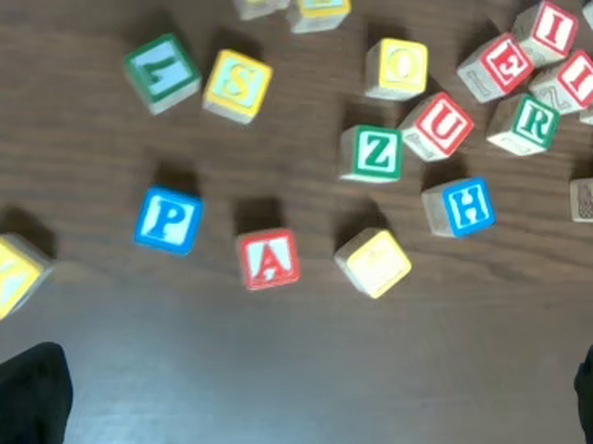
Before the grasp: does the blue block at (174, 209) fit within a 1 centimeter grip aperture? no
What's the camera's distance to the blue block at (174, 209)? 281 millimeters
